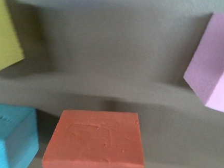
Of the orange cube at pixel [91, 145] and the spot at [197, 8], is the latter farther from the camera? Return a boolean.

true

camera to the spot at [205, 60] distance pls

15.1 centimetres

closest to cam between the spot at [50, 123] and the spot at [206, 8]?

the spot at [206, 8]

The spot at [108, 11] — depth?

17.5 centimetres

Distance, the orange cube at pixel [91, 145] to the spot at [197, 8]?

13.7 centimetres

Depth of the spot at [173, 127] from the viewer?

20.9 centimetres

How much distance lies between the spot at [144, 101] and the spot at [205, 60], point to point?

7.2 centimetres

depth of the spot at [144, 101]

20.2 centimetres

